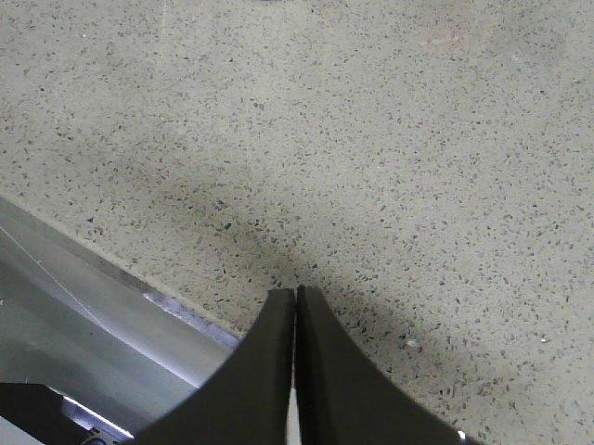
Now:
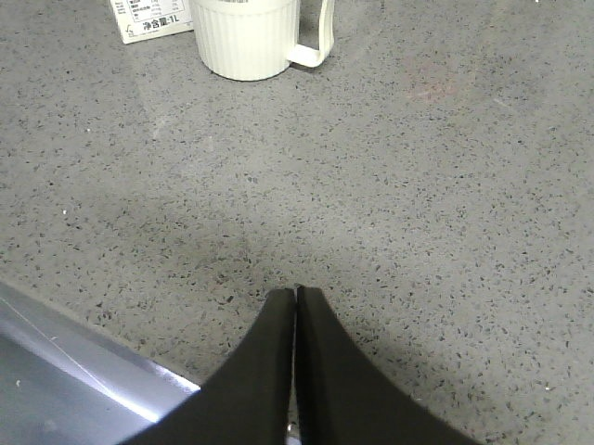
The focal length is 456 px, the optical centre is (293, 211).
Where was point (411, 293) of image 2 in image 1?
[415, 236]
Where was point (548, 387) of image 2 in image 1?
[543, 338]
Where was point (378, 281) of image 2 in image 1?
[382, 221]
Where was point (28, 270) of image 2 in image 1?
[15, 177]
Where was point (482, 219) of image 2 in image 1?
[495, 168]
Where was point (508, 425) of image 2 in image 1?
[500, 372]
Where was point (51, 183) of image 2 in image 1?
[42, 88]
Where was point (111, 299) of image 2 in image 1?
[103, 215]
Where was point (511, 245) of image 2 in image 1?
[522, 196]
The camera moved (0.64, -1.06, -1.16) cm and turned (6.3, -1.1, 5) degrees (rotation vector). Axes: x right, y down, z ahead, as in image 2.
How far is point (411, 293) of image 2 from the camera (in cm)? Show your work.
In image 1: (415, 236)
Lens distortion: small
With the camera's turn undone = (415, 236) rotated by (-6.3, 1.1, -5) degrees = (430, 276)
Disparity in x = 430 - 411 = 19 px
Pixels from centre = 430 - 293 = 137 px
Depth = (focal length * move right - pixels from centre * move ahead) / disparity = (456 * 0.64 - 137 * (-1.16)) / 19 = (291.84 - (-158.92)) / 19 = 450.76 / 19 = 23.7 cm
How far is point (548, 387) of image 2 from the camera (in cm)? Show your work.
In image 1: (543, 338)
Lens distortion: small
With the camera's turn undone = (543, 338) rotated by (-6.3, 1.1, -5) degrees = (577, 372)
Disparity in x = 577 - 548 = 29 px
Pixels from centre = 577 - 293 = 284 px
Depth = (focal length * move right - pixels from centre * move ahead) / disparity = (456 * 0.64 - 284 * (-1.16)) / 29 = (291.84 - (-329.44)) / 29 = 621.28 / 29 = 21.4 cm
